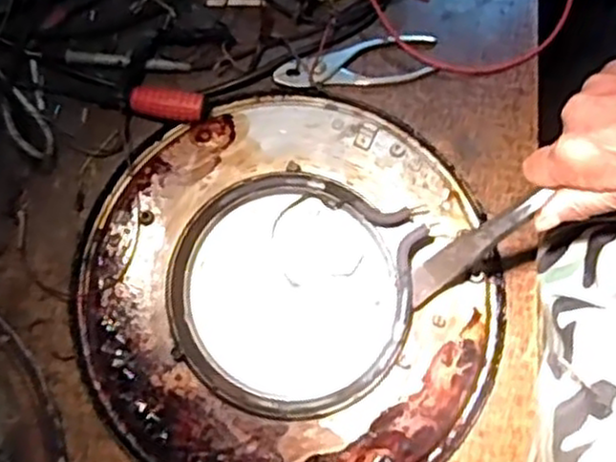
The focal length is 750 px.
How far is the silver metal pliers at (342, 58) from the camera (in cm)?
57.5
